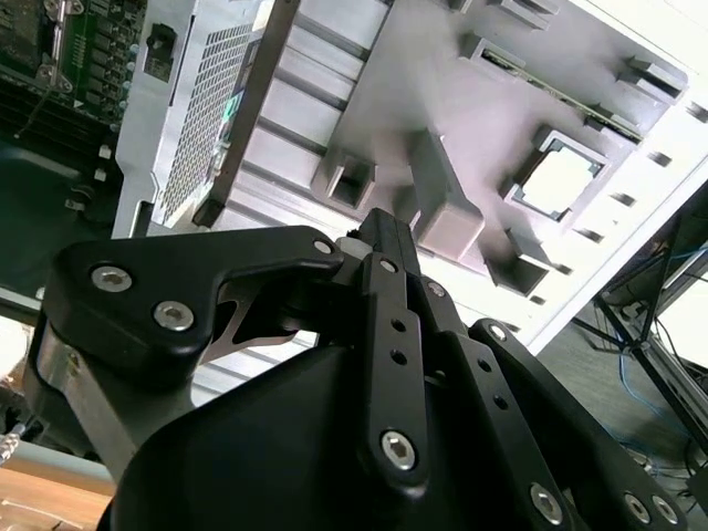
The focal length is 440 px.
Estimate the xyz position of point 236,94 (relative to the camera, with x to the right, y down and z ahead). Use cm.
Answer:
(-7.9, -11.4, 29.6)

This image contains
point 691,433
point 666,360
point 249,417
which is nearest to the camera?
point 249,417

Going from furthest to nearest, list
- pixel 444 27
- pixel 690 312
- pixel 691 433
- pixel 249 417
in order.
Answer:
pixel 690 312 → pixel 691 433 → pixel 444 27 → pixel 249 417

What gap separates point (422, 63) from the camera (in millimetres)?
315

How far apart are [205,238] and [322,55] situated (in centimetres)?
26.9

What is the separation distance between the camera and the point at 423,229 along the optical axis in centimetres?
23.2

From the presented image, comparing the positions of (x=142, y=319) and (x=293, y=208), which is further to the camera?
(x=293, y=208)

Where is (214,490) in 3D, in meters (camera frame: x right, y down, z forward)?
(-0.017, 0.028, 0.053)

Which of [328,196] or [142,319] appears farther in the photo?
[328,196]

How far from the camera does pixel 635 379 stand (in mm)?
1617

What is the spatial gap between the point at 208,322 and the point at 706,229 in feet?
5.088

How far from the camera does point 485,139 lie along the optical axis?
34.2cm

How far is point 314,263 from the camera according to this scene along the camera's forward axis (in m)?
0.107

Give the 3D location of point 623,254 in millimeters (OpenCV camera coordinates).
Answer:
(249, -8, 399)

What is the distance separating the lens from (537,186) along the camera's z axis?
0.344m

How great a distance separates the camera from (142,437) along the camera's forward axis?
0.211 ft

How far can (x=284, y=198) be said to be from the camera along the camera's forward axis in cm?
38.0

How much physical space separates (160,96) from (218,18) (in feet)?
0.152

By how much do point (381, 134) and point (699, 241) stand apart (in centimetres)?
134.3

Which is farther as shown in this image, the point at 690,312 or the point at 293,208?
the point at 690,312

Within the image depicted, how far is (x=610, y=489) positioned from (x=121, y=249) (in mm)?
99

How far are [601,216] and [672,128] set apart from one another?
8.3 cm

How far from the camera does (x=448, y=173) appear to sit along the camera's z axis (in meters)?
0.267
